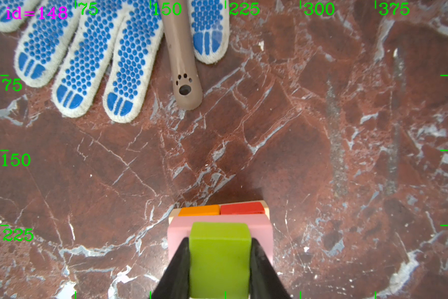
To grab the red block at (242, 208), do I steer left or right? Right, I think.
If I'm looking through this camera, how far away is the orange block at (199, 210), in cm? 11.9 cm.
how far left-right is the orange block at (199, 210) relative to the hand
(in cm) Best guess: 1.1 cm to the left.
